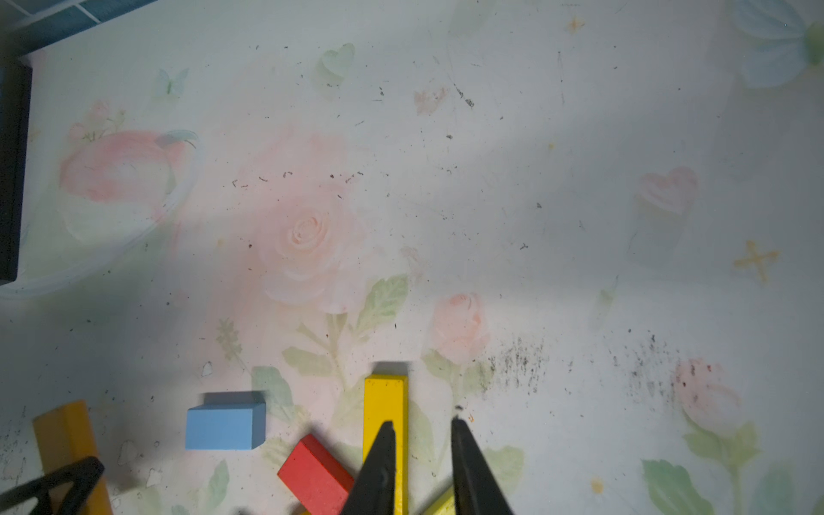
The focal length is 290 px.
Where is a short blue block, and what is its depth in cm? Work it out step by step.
Location: (221, 426)
Edges: (186, 426), (265, 426)
Size in pixels = 265 − 186 = 79 px
Actual size ≈ 6.4 cm
Depth = focal length × actual size / size in pixels = 290 × 6.4 / 79 = 23.5 cm
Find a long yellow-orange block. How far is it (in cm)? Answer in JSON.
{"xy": [70, 449], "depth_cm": 19.9}
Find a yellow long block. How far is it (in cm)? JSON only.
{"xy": [387, 389], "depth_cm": 20.7}
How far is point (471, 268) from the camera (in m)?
0.23
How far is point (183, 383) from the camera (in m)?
0.26
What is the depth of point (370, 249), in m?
0.24
